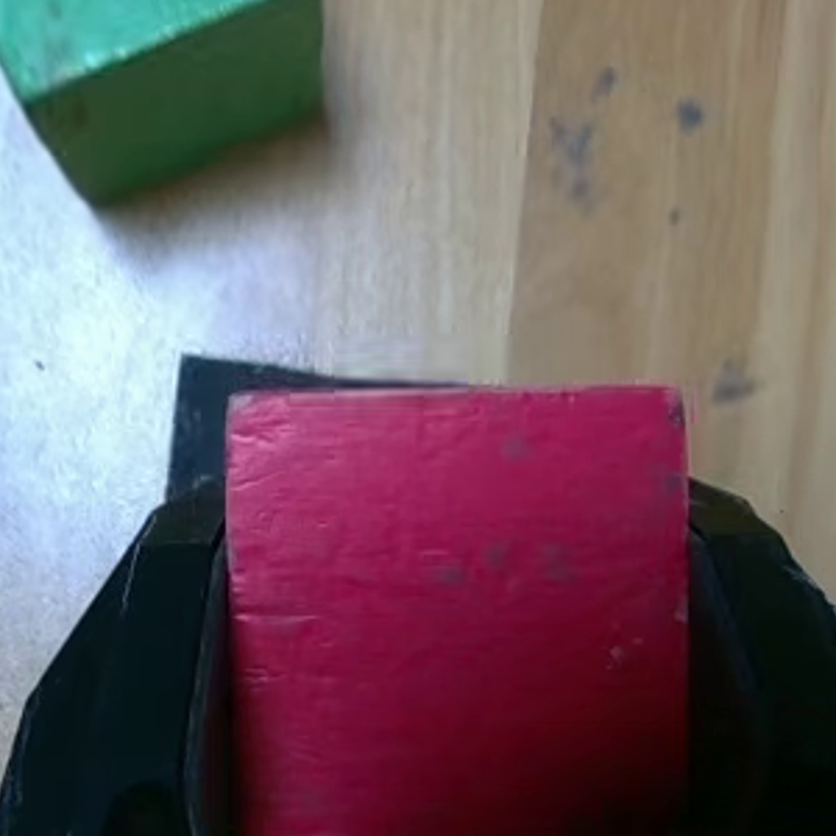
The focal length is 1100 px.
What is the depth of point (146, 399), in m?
0.162
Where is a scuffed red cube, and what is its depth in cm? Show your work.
Location: (458, 614)
Edge pixels: (229, 615), (686, 615)
Apparent size = 686 - 229 = 457 px
Real size ≈ 4.0 cm
Depth = focal length · real size / apparent size = 1100 · 4.0 / 457 = 9.6 cm
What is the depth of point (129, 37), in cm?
12.8
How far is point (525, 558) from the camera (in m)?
0.094
